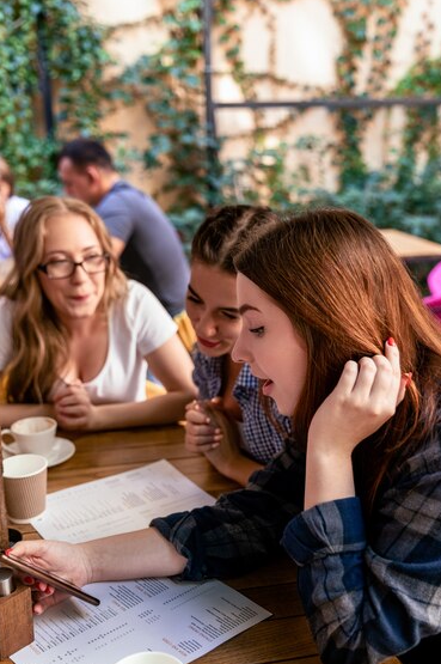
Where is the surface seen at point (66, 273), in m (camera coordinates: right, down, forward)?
(-0.41, -0.15, 1.89)

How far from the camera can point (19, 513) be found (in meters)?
1.33

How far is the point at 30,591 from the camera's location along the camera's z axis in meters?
0.98

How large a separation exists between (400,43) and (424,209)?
143 cm

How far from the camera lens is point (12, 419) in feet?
6.13

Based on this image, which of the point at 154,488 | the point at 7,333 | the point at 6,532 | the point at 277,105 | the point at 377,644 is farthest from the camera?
the point at 277,105

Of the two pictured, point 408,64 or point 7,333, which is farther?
point 408,64

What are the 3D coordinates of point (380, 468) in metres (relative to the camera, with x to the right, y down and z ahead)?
(0.23, 0.19, 1.01)

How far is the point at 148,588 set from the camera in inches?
43.8

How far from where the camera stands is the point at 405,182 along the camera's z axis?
6.29m

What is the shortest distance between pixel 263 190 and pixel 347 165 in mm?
778

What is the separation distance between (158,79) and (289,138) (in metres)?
1.19

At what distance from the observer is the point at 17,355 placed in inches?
76.4

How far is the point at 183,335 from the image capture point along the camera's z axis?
2.32 metres

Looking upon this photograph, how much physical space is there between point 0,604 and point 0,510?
0.47ft

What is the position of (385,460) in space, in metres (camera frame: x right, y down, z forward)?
(0.23, 0.18, 1.02)

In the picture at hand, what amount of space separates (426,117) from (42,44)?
324cm

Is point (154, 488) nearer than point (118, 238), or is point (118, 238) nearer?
point (154, 488)

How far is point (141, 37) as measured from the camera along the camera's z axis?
5.69 meters

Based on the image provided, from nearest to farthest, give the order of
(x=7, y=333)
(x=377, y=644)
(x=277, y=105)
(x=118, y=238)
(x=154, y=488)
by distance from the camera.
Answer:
(x=377, y=644)
(x=154, y=488)
(x=7, y=333)
(x=118, y=238)
(x=277, y=105)

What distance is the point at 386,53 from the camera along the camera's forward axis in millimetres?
6176

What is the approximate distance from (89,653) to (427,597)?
0.45 metres

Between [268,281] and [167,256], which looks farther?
[167,256]
